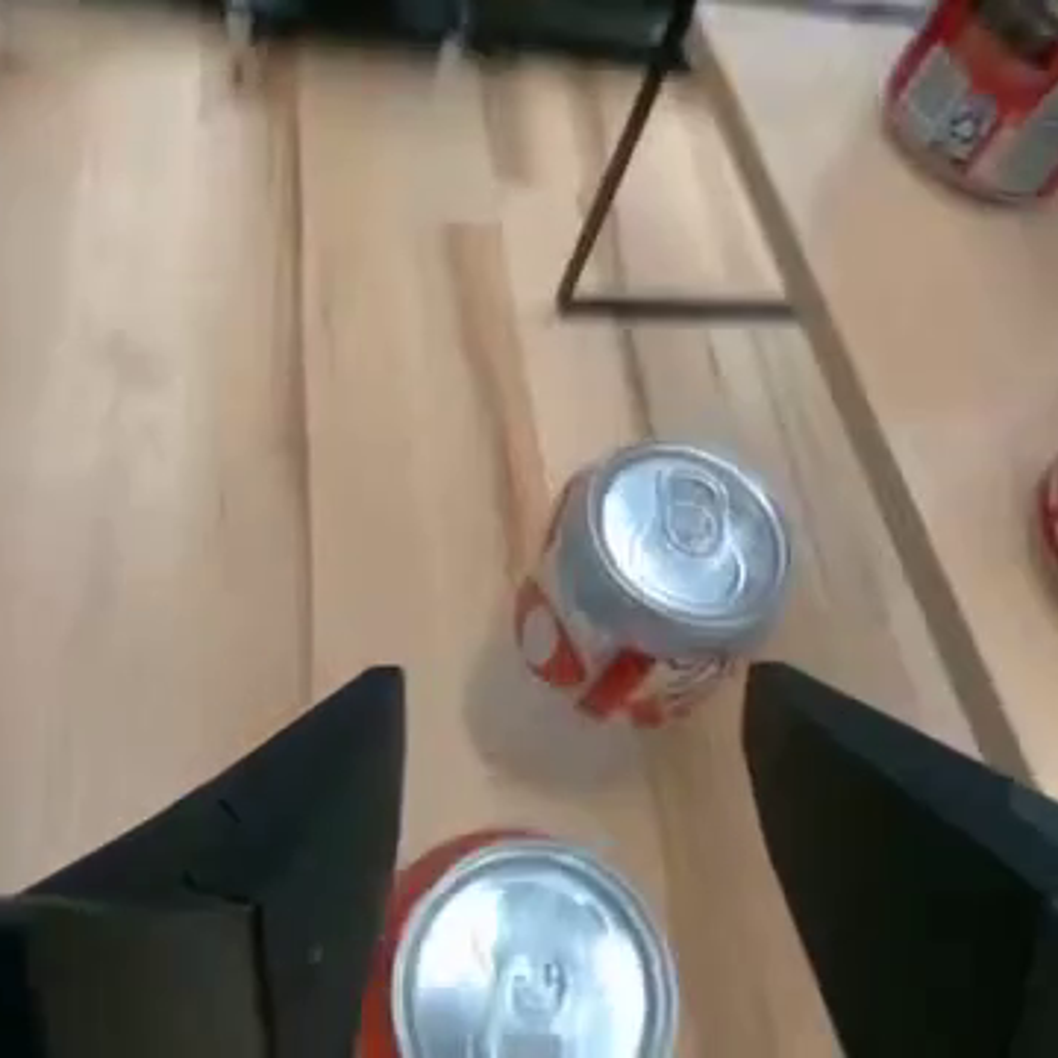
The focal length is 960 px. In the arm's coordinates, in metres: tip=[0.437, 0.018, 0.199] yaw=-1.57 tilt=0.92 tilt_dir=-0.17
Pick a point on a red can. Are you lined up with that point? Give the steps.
Red can: pixel (527, 947)
Where the gripper would land if it went straight down: (453, 861)
Gap right in the image ≈ 0.014 m
Gap up in the image ≈ -0.015 m
Image right, in the arm's axes = (cos(yaw), sin(yaw)) = (cos(-1.57), sin(-1.57)) = (0.001, -1.000)
Image up, in the arm's axes = (-sin(yaw), cos(yaw)) = (1.000, 0.001)
Move = gap right * image right + gap up * image up = 0.014 * (0.001, -1.000) + (-0.015) * (1.000, 0.001) = (-0.015, -0.014) m
Goal = tip + move = (0.437, 0.018) + (-0.015, -0.014) = (0.422, 0.004) m
Length of the move = sqrt((-0.015)^2 + (-0.014)^2) = 0.021 m
Lined up (within 0.02 m)? 0.021 >= 0.02, so no
